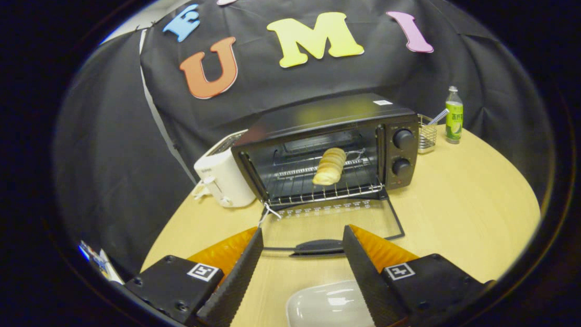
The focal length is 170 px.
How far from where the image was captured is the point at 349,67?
20.84 inches

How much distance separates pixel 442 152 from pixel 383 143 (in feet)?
1.02

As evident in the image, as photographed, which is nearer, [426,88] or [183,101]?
[426,88]

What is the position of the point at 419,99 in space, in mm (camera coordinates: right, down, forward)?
(573, -335, 533)

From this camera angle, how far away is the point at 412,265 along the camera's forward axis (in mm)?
54

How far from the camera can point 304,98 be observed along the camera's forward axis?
24.35 inches

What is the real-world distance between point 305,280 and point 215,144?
0.74 metres

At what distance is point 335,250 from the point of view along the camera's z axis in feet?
0.69

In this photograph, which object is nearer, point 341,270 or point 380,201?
point 341,270

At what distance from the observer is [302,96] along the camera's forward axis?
2.016 feet

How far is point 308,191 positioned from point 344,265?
191 mm

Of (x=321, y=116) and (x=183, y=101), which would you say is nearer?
(x=321, y=116)

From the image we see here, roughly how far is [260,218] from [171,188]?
0.65 meters

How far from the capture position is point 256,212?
0.38 metres

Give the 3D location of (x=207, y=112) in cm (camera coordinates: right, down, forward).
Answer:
(-38.5, -26.6, 66.9)

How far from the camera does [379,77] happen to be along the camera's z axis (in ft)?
1.72

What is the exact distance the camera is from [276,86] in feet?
1.98
